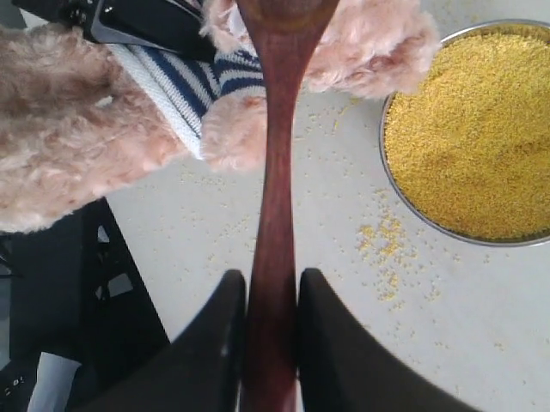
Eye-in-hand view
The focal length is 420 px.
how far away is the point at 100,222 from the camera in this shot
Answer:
Approx. 17.9 in
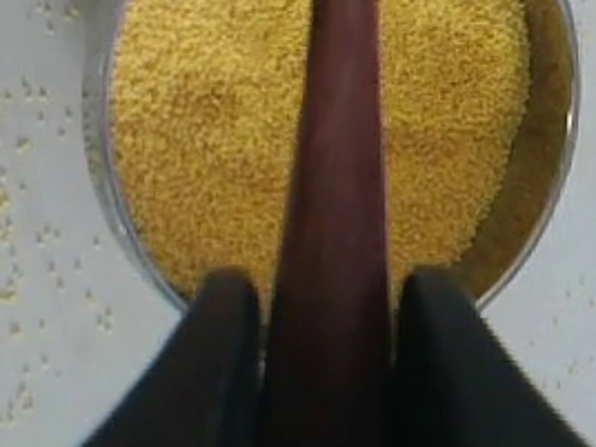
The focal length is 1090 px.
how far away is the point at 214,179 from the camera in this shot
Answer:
Approx. 11.4 in
